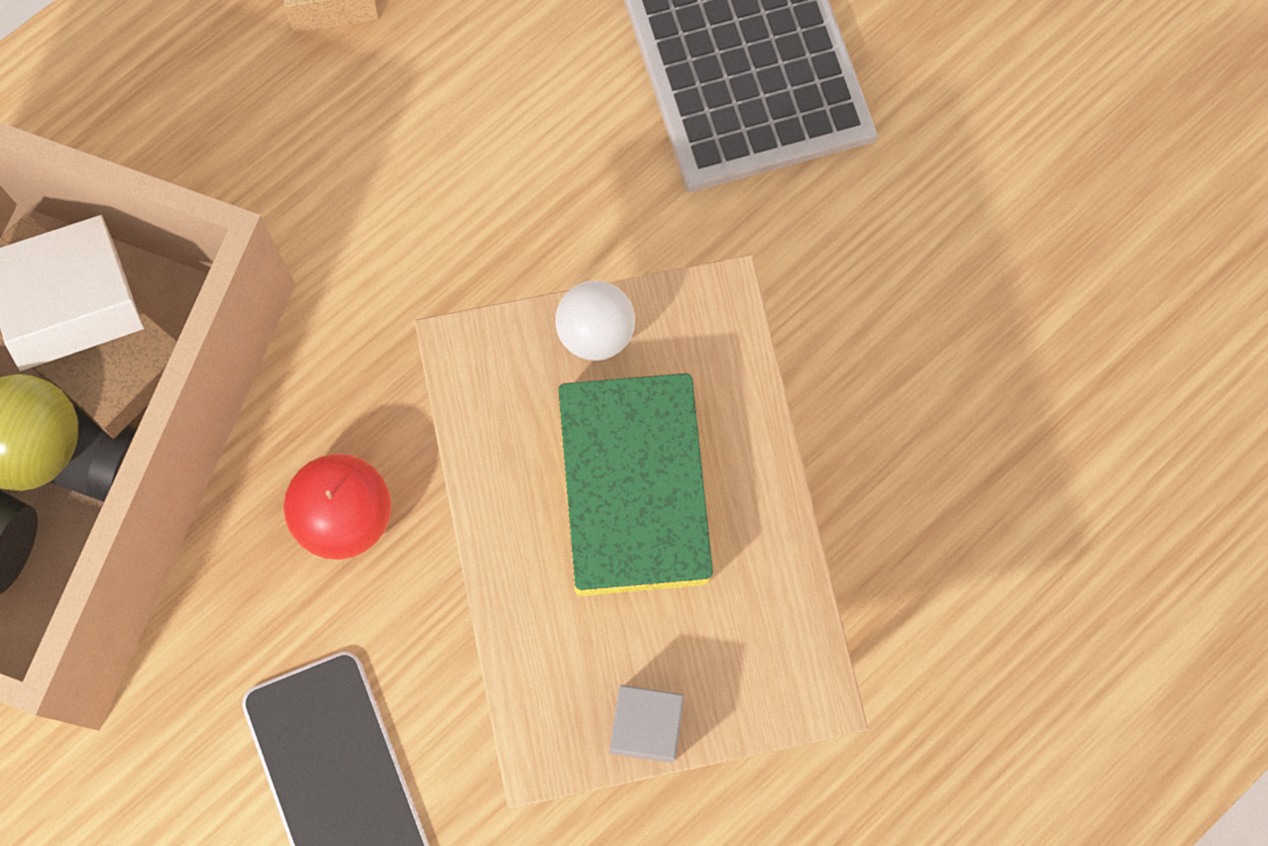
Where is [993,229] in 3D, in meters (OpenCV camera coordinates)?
(0.234, -0.126, 1.093)

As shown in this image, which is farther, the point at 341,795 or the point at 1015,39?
the point at 1015,39

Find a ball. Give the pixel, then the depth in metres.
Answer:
(594, 320), 0.878 metres

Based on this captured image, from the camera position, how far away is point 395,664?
1.013 metres

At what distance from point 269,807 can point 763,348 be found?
39.9 centimetres

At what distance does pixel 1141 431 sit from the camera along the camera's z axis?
41.82 inches

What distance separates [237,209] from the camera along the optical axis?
0.955 metres

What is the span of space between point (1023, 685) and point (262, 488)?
48.3 centimetres

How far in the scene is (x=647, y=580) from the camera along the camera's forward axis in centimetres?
86.0

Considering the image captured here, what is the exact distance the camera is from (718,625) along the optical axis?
88.2 cm

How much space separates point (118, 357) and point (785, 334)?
16.13 inches

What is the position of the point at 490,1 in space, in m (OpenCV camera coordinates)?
(-0.096, -0.283, 1.124)

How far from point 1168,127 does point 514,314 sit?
484 mm

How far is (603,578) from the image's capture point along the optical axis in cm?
86.0

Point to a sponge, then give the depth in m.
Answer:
(634, 484), 0.872 m

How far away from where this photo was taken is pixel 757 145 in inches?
42.71

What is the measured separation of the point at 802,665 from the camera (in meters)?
0.878

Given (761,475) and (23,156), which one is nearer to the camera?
(761,475)

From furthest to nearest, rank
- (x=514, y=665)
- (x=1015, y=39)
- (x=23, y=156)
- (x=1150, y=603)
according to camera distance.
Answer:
(x=1015, y=39), (x=1150, y=603), (x=23, y=156), (x=514, y=665)
